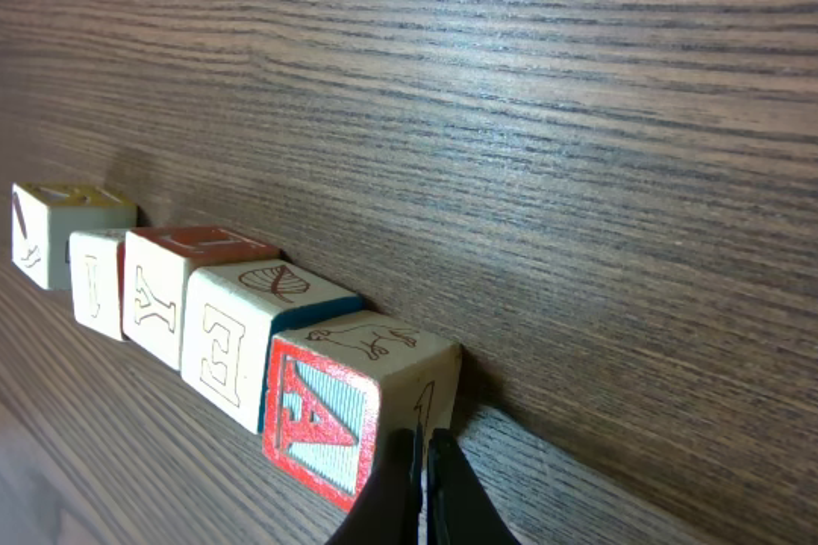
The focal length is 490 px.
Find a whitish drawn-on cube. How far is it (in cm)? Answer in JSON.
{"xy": [362, 371], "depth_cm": 9.1}
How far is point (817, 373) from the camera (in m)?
0.077
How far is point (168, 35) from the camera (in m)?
0.161
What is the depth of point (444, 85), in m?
0.107
